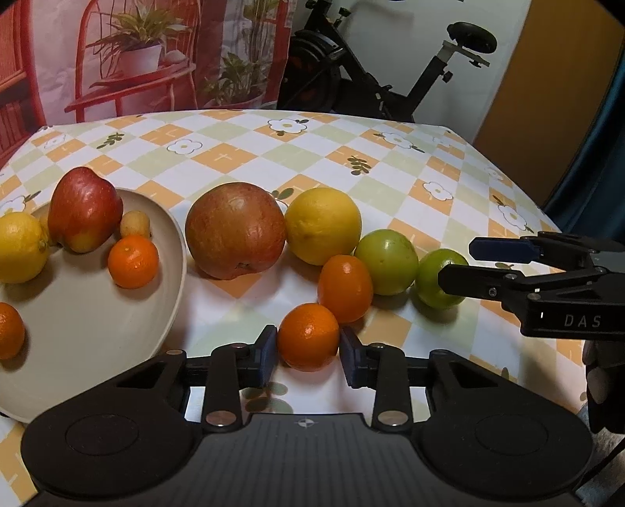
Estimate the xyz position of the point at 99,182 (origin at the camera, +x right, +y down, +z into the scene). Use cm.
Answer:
(-14.4, -5.7, 16.0)

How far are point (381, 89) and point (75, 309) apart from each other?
3.745ft

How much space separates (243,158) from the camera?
0.995 feet

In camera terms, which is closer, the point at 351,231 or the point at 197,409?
the point at 197,409

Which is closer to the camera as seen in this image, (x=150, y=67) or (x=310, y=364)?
(x=310, y=364)

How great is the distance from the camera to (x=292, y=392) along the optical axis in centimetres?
15.4

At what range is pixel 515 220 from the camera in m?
0.34

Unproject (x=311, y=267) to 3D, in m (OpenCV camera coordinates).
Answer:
(0.003, 0.003, 0.218)

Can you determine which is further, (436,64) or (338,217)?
(436,64)

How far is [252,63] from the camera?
3.082ft

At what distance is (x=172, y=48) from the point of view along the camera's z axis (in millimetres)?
619

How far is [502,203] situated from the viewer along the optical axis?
36.6 centimetres

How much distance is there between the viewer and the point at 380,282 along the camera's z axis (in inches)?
7.34

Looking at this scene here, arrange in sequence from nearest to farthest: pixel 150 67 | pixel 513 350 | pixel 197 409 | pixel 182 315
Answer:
1. pixel 197 409
2. pixel 182 315
3. pixel 513 350
4. pixel 150 67

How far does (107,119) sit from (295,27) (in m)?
1.15

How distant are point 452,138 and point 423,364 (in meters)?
0.59

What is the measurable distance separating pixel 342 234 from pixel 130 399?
0.506 feet

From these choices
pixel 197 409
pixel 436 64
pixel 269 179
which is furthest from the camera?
pixel 436 64

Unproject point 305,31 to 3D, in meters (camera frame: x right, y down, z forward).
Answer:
(-0.008, -1.055, 1.016)

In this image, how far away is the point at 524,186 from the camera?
72.0 centimetres

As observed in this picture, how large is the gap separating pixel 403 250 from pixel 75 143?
0.43 m

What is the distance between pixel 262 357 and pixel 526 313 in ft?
0.40

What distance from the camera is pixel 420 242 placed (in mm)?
262
